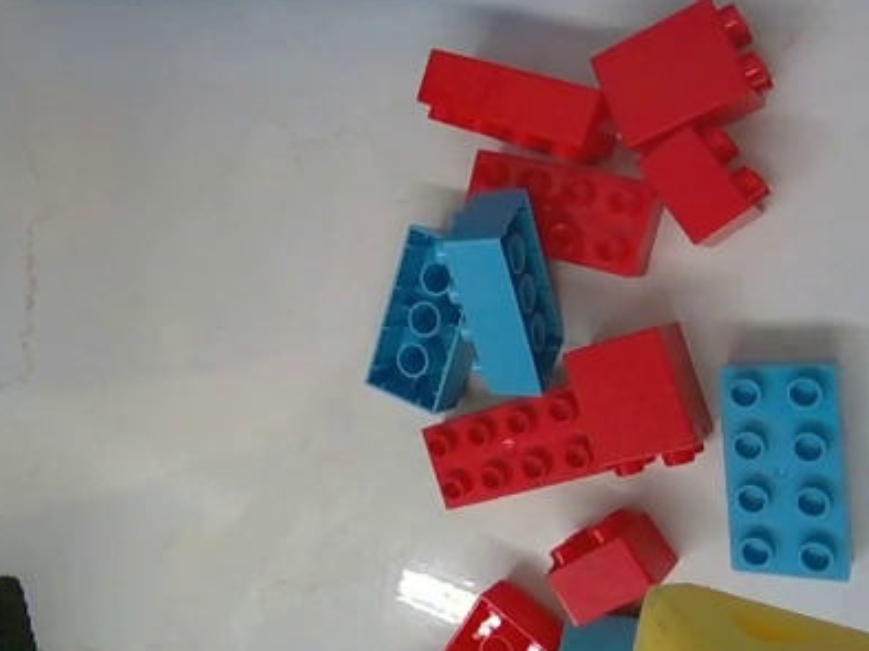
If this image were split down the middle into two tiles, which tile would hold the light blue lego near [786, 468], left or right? right
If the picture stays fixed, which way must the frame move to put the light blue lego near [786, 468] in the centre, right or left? right
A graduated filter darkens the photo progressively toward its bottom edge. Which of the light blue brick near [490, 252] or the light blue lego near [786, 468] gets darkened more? the light blue lego
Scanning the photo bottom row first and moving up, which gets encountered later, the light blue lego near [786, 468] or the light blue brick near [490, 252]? the light blue brick
